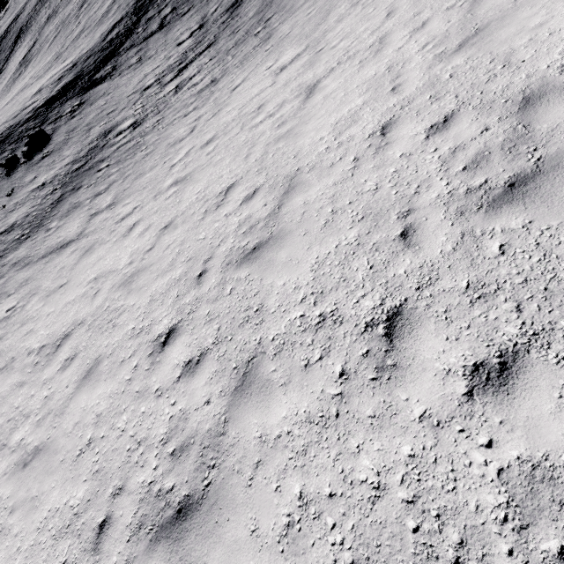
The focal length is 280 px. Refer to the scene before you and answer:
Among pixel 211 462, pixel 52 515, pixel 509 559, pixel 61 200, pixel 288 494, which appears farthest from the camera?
pixel 61 200

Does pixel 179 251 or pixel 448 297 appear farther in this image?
pixel 179 251

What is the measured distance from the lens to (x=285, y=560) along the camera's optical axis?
274 cm

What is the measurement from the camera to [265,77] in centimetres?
1119

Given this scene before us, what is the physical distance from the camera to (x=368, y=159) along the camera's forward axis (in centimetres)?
538

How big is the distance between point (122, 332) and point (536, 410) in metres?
6.93

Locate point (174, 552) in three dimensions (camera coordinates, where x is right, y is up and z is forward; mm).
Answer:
(-1251, -3166, 3295)

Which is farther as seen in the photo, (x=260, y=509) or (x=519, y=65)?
(x=519, y=65)

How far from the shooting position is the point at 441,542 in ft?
7.52

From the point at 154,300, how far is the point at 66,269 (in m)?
6.14

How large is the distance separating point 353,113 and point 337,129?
545 millimetres

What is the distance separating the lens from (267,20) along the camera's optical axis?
1484 centimetres

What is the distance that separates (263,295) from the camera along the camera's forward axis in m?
4.89

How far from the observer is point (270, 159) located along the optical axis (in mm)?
7473

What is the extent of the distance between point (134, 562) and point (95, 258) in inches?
340

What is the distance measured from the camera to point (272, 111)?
30.0 ft

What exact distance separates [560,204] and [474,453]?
9.48 ft

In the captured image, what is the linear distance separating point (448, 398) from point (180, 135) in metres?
14.2

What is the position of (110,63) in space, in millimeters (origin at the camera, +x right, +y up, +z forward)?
(-15214, 19438, 25031)

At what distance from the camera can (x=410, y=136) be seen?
5102 mm

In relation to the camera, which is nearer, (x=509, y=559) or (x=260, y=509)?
(x=509, y=559)

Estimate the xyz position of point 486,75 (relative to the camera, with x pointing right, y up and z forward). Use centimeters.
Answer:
(354, 359, 489)

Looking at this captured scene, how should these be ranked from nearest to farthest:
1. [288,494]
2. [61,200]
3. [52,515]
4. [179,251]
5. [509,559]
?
[509,559]
[288,494]
[52,515]
[179,251]
[61,200]
